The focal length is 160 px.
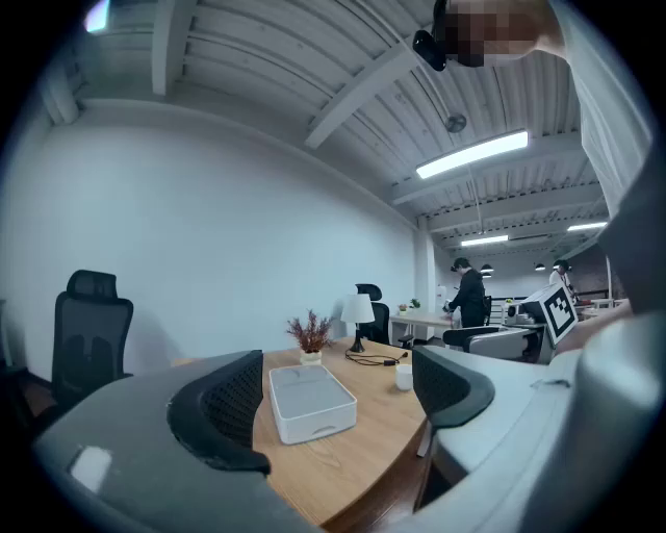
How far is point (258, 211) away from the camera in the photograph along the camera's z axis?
1223 millimetres

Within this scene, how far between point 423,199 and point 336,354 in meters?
3.10

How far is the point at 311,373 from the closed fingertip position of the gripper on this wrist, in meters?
0.47

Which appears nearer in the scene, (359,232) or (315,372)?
(315,372)

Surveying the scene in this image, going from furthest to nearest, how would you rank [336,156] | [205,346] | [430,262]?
[430,262] > [336,156] > [205,346]

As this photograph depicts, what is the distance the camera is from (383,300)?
229.0 cm

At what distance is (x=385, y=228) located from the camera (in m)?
2.46

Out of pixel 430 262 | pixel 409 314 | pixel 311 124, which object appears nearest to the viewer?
pixel 311 124

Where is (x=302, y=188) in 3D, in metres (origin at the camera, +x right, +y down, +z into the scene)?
(-0.352, -0.812, 1.507)

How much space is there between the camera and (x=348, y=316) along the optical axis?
886 millimetres

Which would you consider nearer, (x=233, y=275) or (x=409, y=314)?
(x=233, y=275)

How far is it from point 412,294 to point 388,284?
0.97 metres

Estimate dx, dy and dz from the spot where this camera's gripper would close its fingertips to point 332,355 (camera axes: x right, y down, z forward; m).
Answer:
(-0.030, 0.442, 0.705)

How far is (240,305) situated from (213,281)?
0.901 ft

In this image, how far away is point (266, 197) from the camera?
127.0cm

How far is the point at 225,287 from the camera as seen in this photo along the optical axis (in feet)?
3.40

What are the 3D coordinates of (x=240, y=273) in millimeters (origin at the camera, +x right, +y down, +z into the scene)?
(-746, 46, 1119)

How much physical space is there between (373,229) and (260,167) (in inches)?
64.29

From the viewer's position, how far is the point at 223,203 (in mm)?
1036

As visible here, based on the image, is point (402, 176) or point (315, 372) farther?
point (402, 176)

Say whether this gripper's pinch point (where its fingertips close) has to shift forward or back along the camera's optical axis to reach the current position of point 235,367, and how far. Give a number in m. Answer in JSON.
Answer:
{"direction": "back", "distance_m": 0.054}

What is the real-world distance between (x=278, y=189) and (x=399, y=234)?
220.5 centimetres

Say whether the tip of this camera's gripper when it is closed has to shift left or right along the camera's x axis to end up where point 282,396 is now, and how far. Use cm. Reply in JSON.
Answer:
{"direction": "left", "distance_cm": 14.8}

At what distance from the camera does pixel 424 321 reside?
191.8 cm

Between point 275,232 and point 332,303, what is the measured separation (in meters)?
0.93

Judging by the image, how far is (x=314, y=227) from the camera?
1.58 metres

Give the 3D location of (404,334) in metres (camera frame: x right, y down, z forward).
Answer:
(1.286, 1.279, 2.716)
